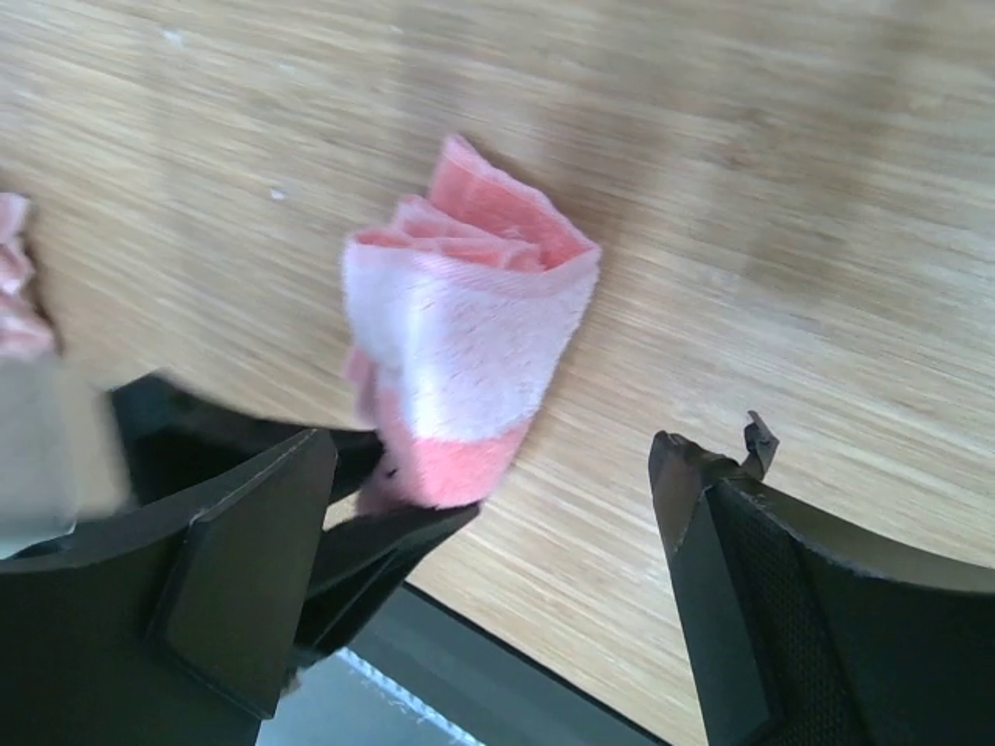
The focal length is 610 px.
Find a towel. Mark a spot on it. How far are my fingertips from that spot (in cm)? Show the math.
Where the fingertips would meet: at (488, 446), depth: about 14.9 cm
Towel: at (468, 294), depth: about 17.1 cm
Ahead = object depth - fingertip depth = 17.1 - 14.9 = 2.2 cm
Right of the fingertips: about -0.6 cm
Down from the fingertips: about -4.0 cm
Straight-line distance = sqrt(ahead^2 + right^2 + down^2) = sqrt(2.2^2 + (-0.6)^2 + (-4.0)^2) = 4.6 cm
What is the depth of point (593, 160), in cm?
18.7
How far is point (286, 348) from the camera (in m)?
0.31
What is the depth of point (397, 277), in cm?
17.4
